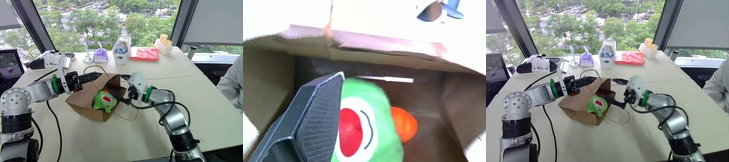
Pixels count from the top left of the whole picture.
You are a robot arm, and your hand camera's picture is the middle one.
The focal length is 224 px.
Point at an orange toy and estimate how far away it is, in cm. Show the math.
Position in the image: (404, 125)
Edges: (401, 108), (411, 139)
Size in the image = sqrt((411 - 401)^2 + (139 - 108)^2) = 33 px
True size: about 3.5 cm
Distance from the camera = focal length * true size / size in the image = 224 * 3.5 / 33 = 23.8 cm
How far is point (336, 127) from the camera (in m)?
0.091
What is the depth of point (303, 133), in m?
0.064
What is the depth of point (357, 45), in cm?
14.4
